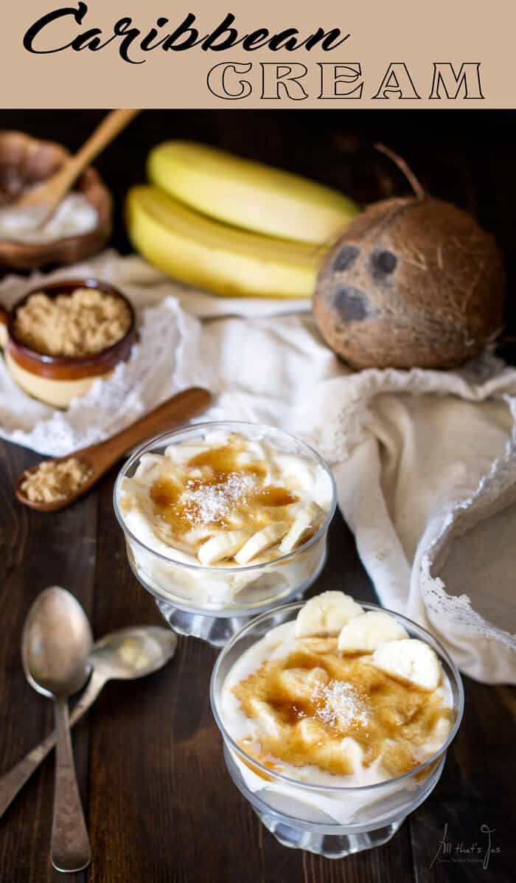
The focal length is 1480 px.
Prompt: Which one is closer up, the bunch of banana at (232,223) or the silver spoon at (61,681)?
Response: the silver spoon

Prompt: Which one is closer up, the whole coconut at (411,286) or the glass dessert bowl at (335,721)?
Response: the glass dessert bowl

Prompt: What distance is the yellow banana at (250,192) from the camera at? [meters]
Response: ~0.903 meters

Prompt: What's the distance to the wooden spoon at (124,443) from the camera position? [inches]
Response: ~30.9 inches

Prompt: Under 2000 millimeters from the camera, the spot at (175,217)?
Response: yes

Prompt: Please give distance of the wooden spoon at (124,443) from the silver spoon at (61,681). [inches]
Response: ~6.0 inches

